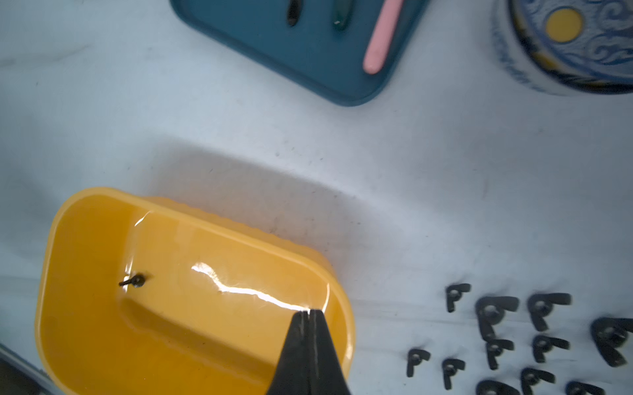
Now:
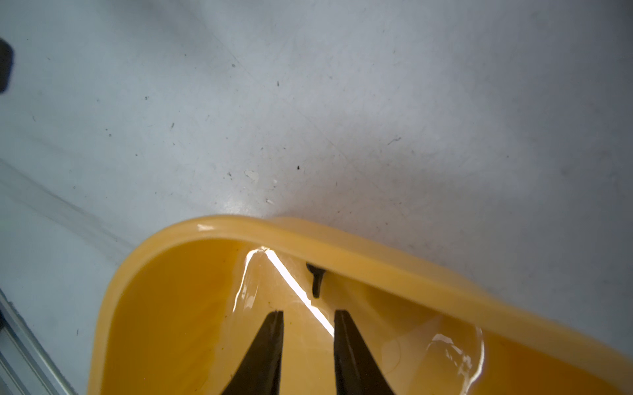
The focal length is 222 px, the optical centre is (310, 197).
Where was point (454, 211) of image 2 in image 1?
[246, 191]
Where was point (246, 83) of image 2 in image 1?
[137, 175]
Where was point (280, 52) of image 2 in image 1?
[147, 155]
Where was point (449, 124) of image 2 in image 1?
[227, 156]
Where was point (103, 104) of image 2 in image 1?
hidden
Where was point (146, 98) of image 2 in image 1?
hidden
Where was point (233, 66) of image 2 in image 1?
[128, 170]
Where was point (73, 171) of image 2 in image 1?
hidden
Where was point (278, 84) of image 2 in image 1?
[151, 169]
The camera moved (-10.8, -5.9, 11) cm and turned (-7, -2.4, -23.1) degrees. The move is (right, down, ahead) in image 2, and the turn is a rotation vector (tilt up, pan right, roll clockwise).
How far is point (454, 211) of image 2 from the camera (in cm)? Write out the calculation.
In image 1: (246, 191)
Lens distortion: small
Corrected for the turn = (246, 191) rotated by (7, 2.4, 23.1) degrees = (268, 141)
Shift in x = 268 - 454 = -186 px
Pixels from centre = 268 - 310 = -42 px
Depth = (focal length × move right - pixels from centre × move ahead) / shift = (222 × (-10.8) - (-42) × 11) / (-186) = (-2397.6 - (-462)) / (-186) = -1935.6 / (-186) = 10.4 cm
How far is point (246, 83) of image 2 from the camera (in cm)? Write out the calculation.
In image 1: (137, 175)
Lens distortion: small, but non-square pixels can throw off triangulation
Estimated depth ≈ 11.9 cm
